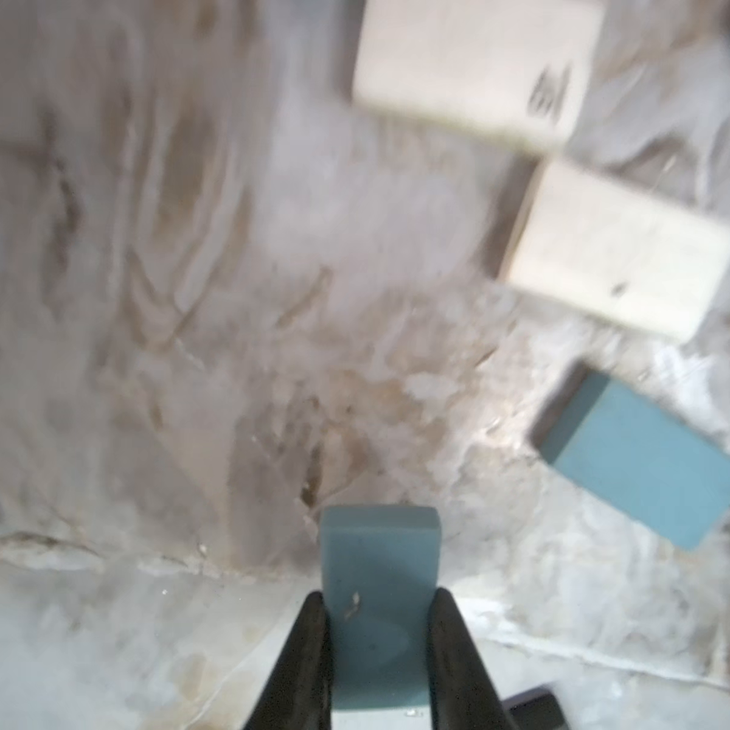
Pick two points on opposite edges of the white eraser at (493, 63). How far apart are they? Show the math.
Real size ~ 4.3 cm
Edges: (359, 41), (588, 80)
Size in the image = sqrt((588 - 359)**2 + (80 - 41)**2) = 232 px
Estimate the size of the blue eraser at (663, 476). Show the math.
Real size ~ 4.5 cm
Edges: (564, 410), (721, 515)
Size in the image = sqrt((721 - 564)**2 + (515 - 410)**2) = 189 px
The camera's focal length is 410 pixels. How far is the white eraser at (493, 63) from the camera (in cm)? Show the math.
Depth = focal length * real size / size in the image = 410 * 4.3 / 232 = 7.6 cm
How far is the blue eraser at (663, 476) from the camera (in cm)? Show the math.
Depth = focal length * real size / size in the image = 410 * 4.5 / 189 = 9.8 cm
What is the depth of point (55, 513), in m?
0.11
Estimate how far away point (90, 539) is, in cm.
11.1
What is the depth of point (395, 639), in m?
0.08
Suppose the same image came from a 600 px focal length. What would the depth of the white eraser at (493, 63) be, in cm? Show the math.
Depth = focal length * real size / size in the image = 600 * 4.3 / 232 = 11.1 cm
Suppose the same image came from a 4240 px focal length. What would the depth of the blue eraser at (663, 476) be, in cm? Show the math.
Depth = focal length * real size / size in the image = 4240 * 4.5 / 189 = 101.0 cm
